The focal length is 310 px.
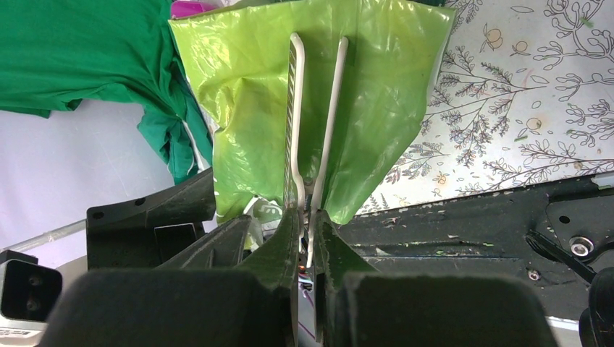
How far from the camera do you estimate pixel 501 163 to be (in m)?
0.252

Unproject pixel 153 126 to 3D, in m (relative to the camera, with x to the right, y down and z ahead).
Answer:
(-0.379, -0.122, 0.756)

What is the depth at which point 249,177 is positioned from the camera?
0.591ft

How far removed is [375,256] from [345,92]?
0.334m

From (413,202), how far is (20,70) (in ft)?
2.699

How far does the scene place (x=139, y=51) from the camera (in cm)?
70.5

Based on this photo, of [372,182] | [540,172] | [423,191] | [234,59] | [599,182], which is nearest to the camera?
[234,59]

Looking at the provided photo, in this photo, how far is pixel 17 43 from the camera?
2.007ft

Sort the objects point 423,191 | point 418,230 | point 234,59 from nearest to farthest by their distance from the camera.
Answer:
point 234,59, point 423,191, point 418,230

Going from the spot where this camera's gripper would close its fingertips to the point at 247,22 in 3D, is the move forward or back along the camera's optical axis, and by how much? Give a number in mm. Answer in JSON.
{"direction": "back", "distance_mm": 23}

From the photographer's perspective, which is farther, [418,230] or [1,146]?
[1,146]

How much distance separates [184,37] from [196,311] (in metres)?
0.129

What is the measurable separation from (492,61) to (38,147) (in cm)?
93.9

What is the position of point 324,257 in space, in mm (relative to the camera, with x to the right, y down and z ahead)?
(4, 22, 86)

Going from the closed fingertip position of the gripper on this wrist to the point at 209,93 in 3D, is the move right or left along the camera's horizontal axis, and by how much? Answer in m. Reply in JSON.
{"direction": "left", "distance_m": 0.047}

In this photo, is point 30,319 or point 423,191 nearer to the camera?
point 30,319

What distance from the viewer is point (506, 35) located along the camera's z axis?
215 mm

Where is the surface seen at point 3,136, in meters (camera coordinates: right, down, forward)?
(-0.707, -0.093, 0.716)

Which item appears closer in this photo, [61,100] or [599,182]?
[599,182]

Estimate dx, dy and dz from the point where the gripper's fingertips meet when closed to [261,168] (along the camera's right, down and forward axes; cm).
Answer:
(-2.6, -2.3, 2.5)

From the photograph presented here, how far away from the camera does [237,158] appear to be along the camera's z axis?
17.1 cm

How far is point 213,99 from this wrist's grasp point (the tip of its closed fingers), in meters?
0.073

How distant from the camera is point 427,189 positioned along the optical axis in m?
0.319

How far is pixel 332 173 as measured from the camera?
0.513 ft

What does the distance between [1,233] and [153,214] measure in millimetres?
700

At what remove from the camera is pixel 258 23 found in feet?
0.415

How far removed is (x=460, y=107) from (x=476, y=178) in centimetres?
6.4
